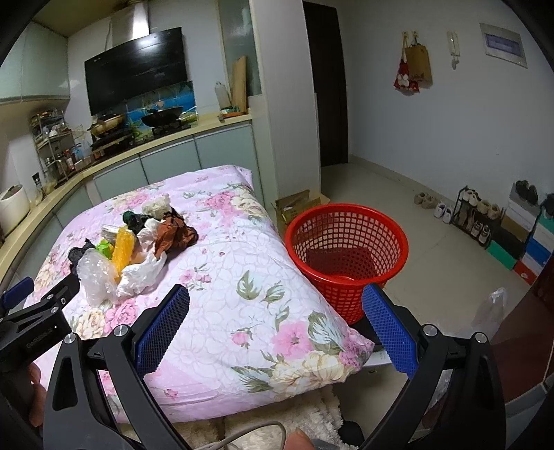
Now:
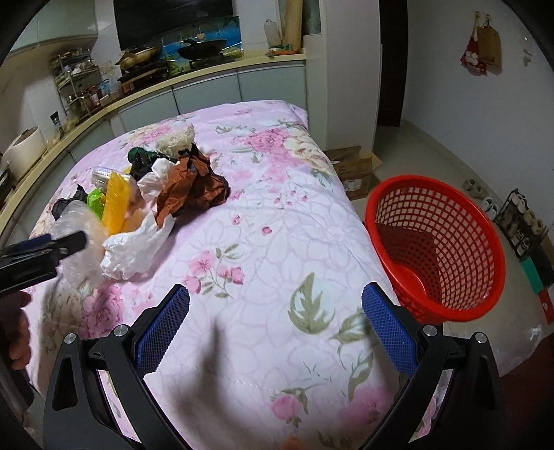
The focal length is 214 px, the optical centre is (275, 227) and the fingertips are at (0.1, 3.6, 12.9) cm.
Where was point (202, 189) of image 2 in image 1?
[181, 235]
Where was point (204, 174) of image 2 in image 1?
[182, 226]
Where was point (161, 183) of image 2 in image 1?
[152, 235]
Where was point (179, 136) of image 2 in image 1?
[159, 202]
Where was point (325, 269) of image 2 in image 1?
[255, 267]
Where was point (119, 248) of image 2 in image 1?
[134, 272]
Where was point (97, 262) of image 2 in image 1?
[113, 286]
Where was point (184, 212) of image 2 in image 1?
[171, 250]
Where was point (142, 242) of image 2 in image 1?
[149, 267]
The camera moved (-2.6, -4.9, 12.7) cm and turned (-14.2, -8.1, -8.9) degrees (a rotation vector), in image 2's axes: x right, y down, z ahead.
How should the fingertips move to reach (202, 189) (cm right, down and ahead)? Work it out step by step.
Match in image 1: (181, 235)
Lens distortion: too large to triangulate
Depth ≈ 20.6 cm
Right of the camera ≈ -7.4 cm
Down from the camera ≈ -3.9 cm
From the fingertips = (right, down, depth) − fingertips = (-7.4, -3.9, 20.6) − (0.1, 3.6, 12.9) = (-7.5, -7.5, 7.7) cm
Would closing now pinch that exact spot? no
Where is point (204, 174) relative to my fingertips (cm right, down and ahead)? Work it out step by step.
Match in image 1: (182, 226)
Lens distortion: too large to triangulate
Depth ≈ 20.4 cm
Right of the camera ≈ -7.1 cm
Down from the camera ≈ -5.3 cm
From the fingertips = (right, down, depth) − fingertips = (-7.1, -5.3, 20.4) − (0.1, 3.6, 12.9) = (-7.2, -8.9, 7.5) cm
Would closing now pinch that exact spot? no
